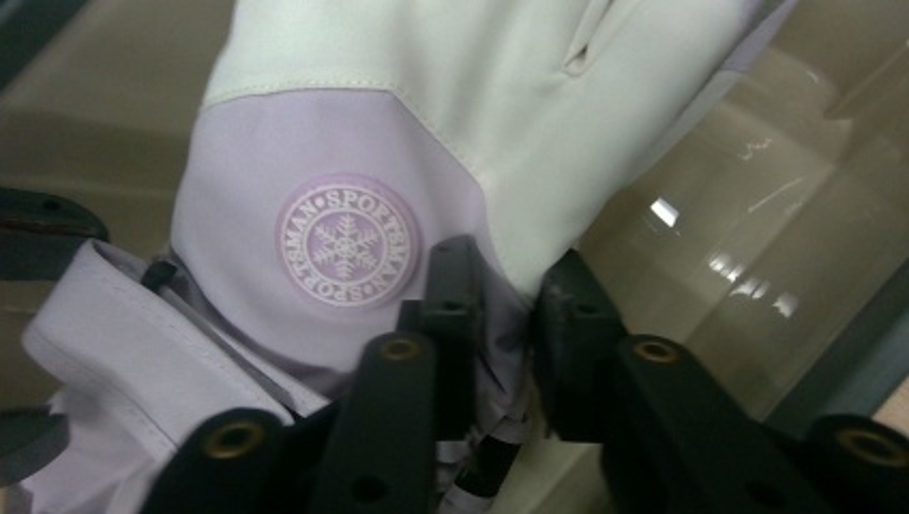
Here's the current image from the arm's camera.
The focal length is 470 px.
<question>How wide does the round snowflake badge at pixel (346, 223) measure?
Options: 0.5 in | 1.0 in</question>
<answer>1.0 in</answer>
